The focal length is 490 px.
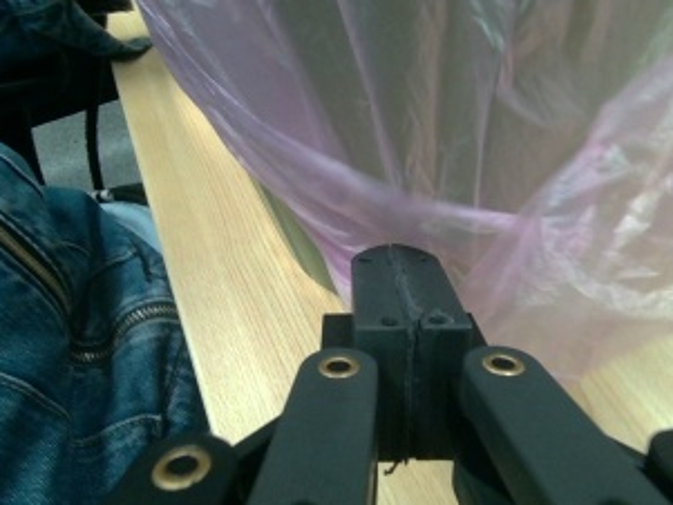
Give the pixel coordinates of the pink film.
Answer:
[569,240]

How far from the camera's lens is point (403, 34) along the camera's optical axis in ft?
0.373

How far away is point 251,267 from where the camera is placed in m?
0.233

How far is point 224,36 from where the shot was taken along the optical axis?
0.405 ft

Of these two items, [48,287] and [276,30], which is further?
[48,287]

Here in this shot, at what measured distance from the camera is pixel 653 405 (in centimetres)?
16.0

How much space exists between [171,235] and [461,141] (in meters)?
0.178

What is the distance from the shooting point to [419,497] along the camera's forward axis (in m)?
0.155

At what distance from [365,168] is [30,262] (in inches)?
6.07

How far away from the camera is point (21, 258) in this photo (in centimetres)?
20.0

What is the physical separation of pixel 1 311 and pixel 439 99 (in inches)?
6.83

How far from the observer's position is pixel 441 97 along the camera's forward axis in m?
0.123

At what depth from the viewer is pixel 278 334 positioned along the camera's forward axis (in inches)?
8.11

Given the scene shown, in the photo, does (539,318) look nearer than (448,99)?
No

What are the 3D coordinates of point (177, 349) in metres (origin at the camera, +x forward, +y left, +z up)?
(0.235, 0.076, -0.047)

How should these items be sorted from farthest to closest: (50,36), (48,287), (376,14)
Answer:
(50,36)
(48,287)
(376,14)

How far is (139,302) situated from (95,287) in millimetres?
34

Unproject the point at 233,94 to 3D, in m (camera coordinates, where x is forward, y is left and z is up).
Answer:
(0.132, 0.028, 0.043)
